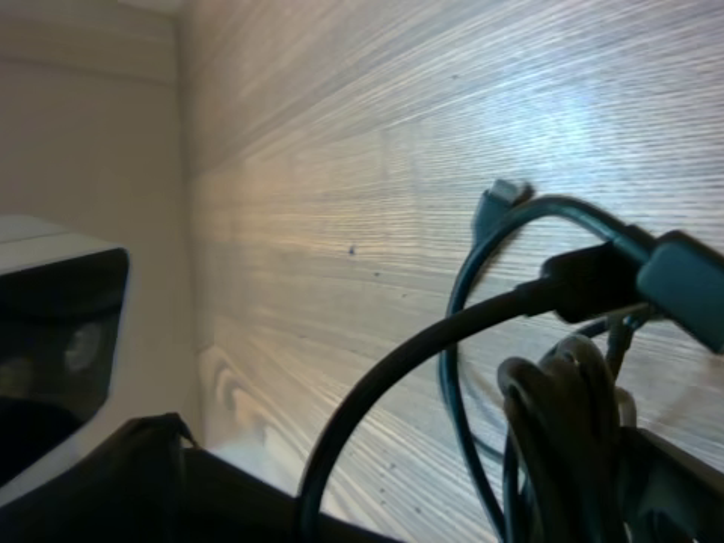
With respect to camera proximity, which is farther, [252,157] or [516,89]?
[252,157]

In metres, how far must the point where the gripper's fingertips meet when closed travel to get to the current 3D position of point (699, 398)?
0.164

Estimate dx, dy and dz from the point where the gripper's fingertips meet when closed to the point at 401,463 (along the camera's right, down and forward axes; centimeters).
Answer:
(2.5, 11.7, 29.0)

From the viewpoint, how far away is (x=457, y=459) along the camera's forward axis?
326 mm

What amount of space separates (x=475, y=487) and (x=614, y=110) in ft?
0.768

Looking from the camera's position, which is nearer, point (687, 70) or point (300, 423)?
point (687, 70)

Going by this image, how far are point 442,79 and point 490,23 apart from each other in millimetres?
46

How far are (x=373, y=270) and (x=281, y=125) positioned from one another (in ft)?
0.721

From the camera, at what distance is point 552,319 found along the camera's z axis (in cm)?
25.0

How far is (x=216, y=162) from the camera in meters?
0.723

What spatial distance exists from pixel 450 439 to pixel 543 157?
0.645ft

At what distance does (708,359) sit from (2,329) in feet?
0.741

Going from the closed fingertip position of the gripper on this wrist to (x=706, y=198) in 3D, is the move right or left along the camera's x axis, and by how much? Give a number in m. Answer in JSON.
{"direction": "right", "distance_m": 0.129}

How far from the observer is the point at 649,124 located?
0.198 m

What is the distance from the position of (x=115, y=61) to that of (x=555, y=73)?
796 millimetres

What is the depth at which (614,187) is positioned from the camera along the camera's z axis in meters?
0.215

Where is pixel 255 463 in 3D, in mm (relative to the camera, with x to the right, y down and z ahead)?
(-148, 272, 704)

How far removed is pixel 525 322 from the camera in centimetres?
26.6

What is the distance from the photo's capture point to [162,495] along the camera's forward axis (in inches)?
3.56

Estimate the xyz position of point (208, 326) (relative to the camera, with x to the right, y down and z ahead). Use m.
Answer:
(-0.253, 0.092, 0.841)

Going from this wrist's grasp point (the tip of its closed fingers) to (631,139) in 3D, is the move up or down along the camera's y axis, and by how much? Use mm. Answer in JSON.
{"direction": "up", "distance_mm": 93}

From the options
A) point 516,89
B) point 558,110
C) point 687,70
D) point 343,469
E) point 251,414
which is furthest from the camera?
point 251,414

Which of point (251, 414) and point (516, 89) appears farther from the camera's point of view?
point (251, 414)

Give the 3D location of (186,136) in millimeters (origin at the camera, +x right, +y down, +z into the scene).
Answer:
(-297, -231, 860)

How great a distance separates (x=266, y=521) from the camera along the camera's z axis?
111 millimetres

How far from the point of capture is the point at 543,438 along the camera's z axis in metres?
0.084

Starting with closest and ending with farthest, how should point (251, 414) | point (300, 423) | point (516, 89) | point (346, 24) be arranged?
point (516, 89) → point (346, 24) → point (300, 423) → point (251, 414)
